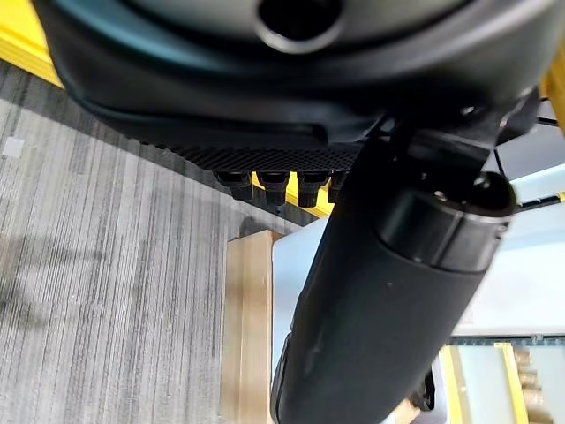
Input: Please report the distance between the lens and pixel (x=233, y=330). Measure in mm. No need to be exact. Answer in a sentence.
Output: Judging by eye, pixel (x=233, y=330) is 755 mm from the camera.
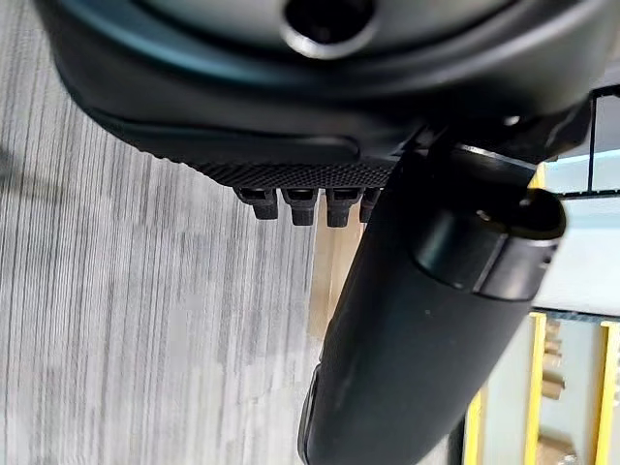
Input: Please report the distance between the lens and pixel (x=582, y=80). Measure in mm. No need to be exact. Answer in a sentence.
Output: Judging by eye, pixel (x=582, y=80) is 47 mm from the camera.
